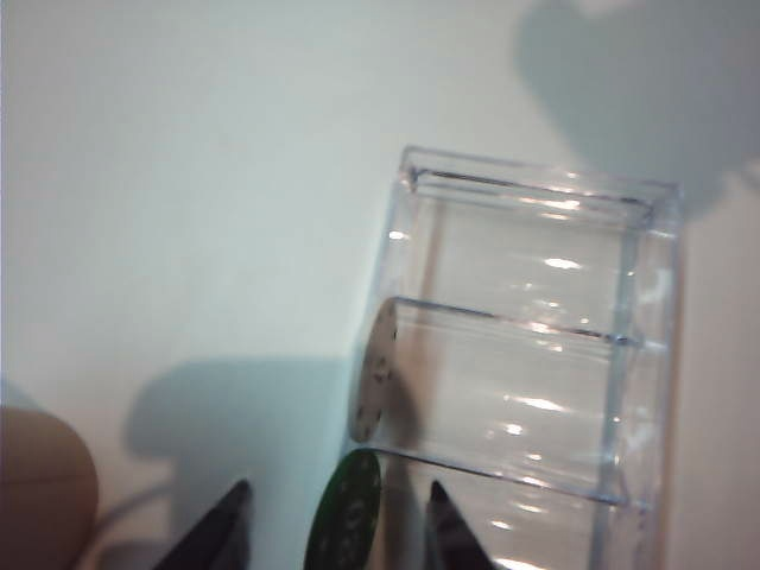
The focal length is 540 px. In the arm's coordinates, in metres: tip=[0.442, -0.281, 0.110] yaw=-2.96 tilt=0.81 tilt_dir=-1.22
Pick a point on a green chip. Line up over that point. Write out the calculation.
Green chip: pixel (344, 523)
Where the gripper would land: (386, 484)
Offset right in the picture: about -0.007 m
Offset up in the picture: about -0.008 m
Picture right, in the arm's axes = (cos(yaw), sin(yaw)) = (cos(-2.96), sin(-2.96)) = (-0.984, -0.181)
Picture up, in the arm's axes = (-sin(yaw), cos(yaw)) = (0.181, -0.984)
Move = offset right * picture right + offset up * picture up = -0.007 * (-0.984, -0.181) + (-0.008) * (0.181, -0.984) = (0.005, 0.009) m
Goal = tip + move = (0.442, -0.281) + (0.005, 0.009) = (0.447, -0.272) m
Distance to move = sqrt(0.005^2 + 0.009^2) = 0.010 m
Already lined up (within 0.02 m)? 0.010 < 0.02, so yes
